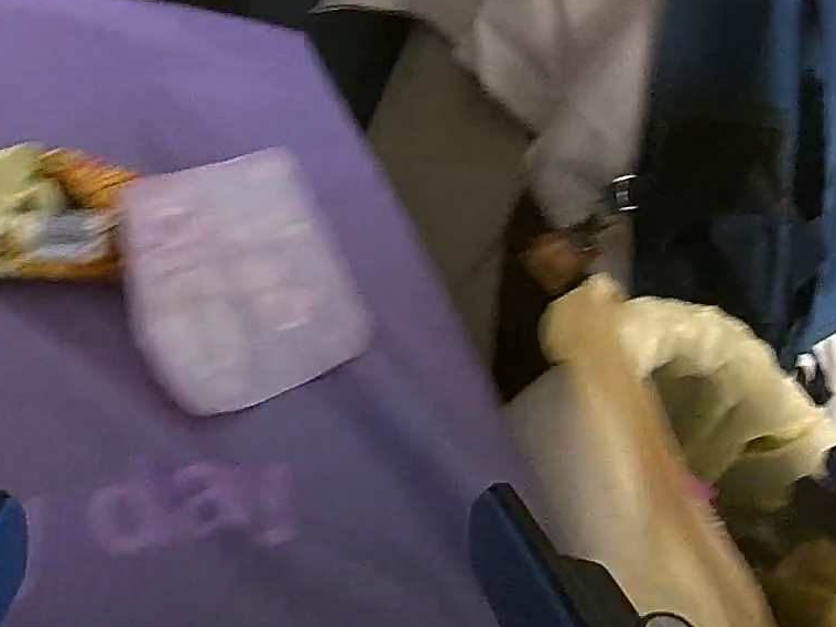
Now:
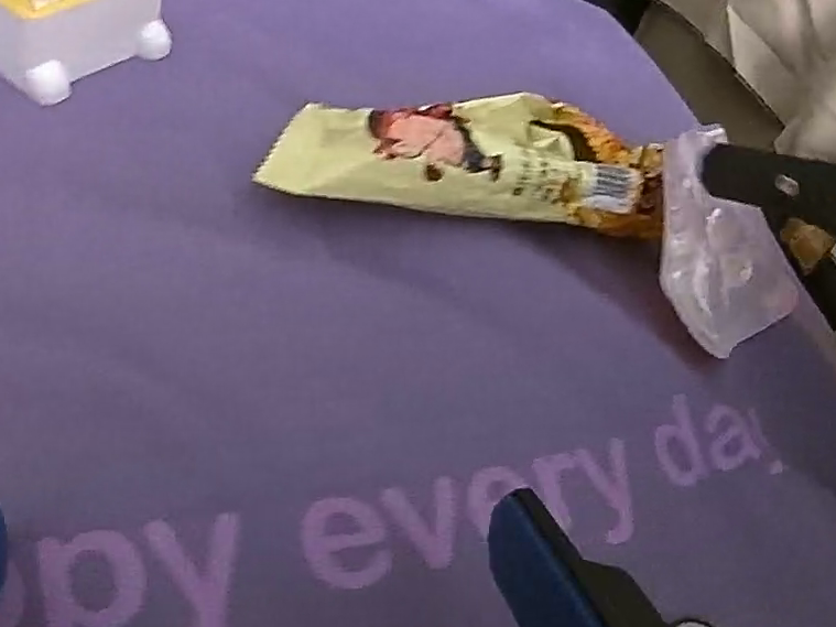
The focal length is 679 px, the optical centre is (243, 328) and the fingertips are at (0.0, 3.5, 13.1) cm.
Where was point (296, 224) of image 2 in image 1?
out of view
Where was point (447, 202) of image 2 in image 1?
out of view
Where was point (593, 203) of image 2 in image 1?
[46, 255]
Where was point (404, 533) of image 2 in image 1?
out of view
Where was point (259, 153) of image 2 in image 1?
out of view
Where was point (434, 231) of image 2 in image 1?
out of view
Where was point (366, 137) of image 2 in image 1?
out of view
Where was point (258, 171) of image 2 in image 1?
out of view
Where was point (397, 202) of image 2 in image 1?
out of view
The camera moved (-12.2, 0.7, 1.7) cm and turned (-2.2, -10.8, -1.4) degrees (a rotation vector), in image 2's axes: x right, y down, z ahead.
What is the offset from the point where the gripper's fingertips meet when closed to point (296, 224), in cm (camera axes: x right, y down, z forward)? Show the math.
Same point in image 1: out of view, so can't triangulate
Depth ≈ 18.0 cm
Right of the camera = (x - centre x) · depth / focal length = (296 - 243) · 18.0 / 679 = 1.4 cm
Down from the camera = (y - centre y) · depth / focal length = (224 - 328) · 18.0 / 679 = -2.8 cm
From the fingertips = (right, down, depth) - fingertips = (1.4, -2.8, 18.0) - (0.0, 3.5, 13.1) = (1.4, -6.3, 4.9) cm
Is that point where the fingertips would close? no
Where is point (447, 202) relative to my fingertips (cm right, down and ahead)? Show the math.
Same point in image 1: out of view, so can't triangulate
Depth ≈ 17.4 cm
Right of the camera ≈ 5.5 cm
Down from the camera ≈ -3.4 cm
From the fingertips = (right, down, depth) - fingertips = (5.5, -3.4, 17.4) - (0.0, 3.5, 13.1) = (5.5, -6.9, 4.3) cm
Is that point where the fingertips would close? no
